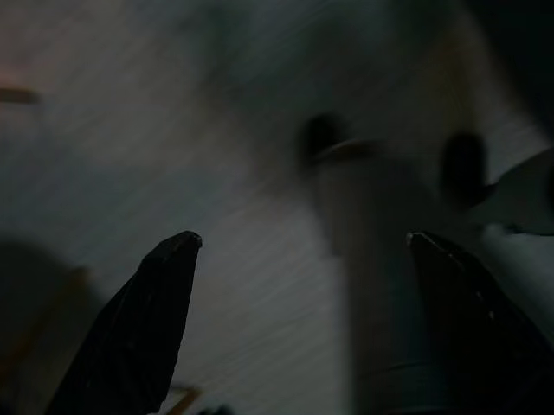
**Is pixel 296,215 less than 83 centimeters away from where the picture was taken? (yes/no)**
Yes.

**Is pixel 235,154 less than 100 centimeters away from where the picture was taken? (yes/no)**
Yes.

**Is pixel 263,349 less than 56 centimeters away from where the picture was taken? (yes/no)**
No.

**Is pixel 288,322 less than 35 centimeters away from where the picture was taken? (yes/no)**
No.

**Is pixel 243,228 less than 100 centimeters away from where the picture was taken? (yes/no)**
Yes.

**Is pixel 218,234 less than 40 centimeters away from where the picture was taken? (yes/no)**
No.

